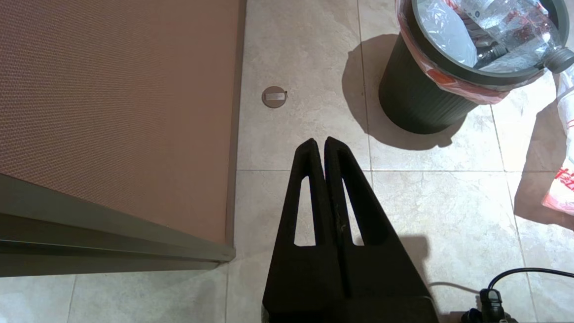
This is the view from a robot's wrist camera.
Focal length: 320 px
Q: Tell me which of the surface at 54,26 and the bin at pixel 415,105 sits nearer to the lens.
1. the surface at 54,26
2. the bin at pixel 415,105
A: 1.
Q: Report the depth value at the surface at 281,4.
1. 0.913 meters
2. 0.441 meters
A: 1.
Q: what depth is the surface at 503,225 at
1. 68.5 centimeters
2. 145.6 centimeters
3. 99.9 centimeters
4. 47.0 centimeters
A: 1.
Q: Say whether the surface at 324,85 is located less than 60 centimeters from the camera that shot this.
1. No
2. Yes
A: 1.
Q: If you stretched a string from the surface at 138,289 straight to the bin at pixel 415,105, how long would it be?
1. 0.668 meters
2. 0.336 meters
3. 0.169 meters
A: 1.
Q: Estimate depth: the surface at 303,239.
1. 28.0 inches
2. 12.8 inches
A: 1.
